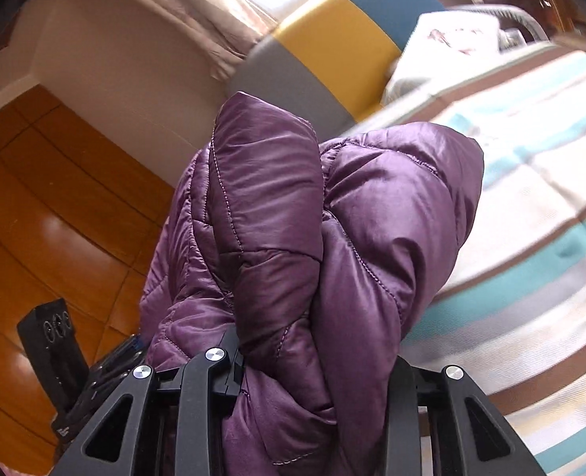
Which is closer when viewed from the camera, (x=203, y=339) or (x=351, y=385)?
(x=351, y=385)

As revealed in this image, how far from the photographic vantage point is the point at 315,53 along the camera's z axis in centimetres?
82.7

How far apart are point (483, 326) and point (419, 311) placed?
0.067 meters

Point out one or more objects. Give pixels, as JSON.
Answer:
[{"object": "white pillow", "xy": [449, 39]}, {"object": "wooden floor", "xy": [39, 222]}]

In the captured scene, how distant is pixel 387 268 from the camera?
0.077m

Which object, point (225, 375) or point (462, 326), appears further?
point (462, 326)

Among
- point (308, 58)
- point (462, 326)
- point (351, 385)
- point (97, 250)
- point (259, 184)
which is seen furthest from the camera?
point (97, 250)

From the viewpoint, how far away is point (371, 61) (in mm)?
795

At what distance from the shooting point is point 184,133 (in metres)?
1.424

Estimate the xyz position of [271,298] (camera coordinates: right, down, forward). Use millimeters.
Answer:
(-7, 19, 76)

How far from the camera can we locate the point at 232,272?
0.266 feet

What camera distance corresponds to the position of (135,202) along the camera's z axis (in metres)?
1.432

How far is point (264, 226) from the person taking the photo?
7.9cm

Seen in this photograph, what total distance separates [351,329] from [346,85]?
1.075 meters

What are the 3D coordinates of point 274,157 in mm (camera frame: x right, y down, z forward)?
(-7, -30, 87)

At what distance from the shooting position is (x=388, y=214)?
0.266 feet

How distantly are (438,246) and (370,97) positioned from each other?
3.421 feet

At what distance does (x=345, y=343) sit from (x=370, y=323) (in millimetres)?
10
